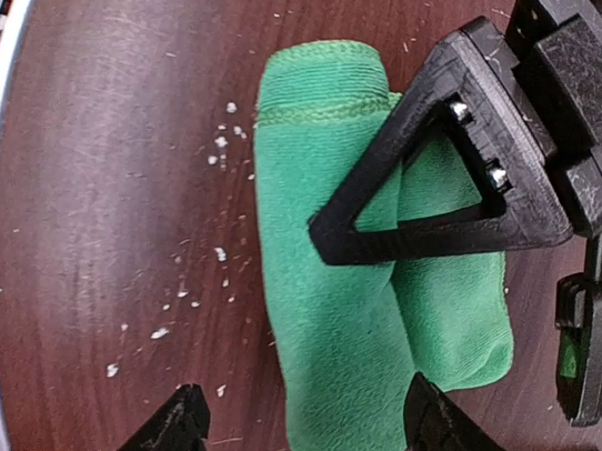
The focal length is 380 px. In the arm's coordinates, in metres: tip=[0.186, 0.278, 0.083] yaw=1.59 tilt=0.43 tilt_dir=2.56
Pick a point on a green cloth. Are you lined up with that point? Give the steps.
Green cloth: at (357, 328)
Spot straight below the gripper: (281, 349)
Error right in the image ~ 0.024 m
Error up in the image ~ 0.010 m
Image right, in the arm's axes = (cos(yaw), sin(yaw)) = (cos(1.59), sin(1.59)) = (-0.019, 1.000)
Image up, in the arm's axes = (-sin(yaw), cos(yaw)) = (-1.000, -0.019)
Move = error right * image right + error up * image up = 0.024 * (-0.019, 1.000) + 0.010 * (-1.000, -0.019) = (-0.010, 0.024) m
Goal = tip + move = (0.186, 0.278) + (-0.010, 0.024) = (0.176, 0.302) m
Distance to move = sqrt((-0.010)**2 + 0.024**2) = 0.026 m
Lined up (within 0.02 m)? 0.026 >= 0.02, so no
